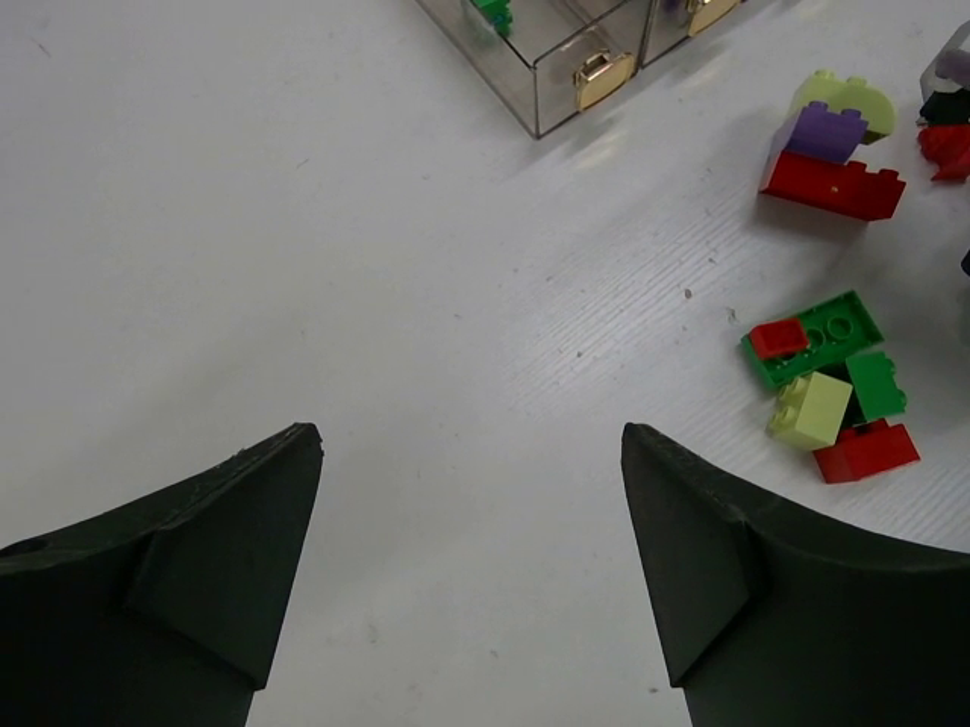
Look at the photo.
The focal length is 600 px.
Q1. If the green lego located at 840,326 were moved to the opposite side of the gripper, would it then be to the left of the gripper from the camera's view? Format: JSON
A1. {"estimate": "yes"}

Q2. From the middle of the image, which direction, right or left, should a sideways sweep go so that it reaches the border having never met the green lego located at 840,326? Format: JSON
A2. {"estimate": "left"}

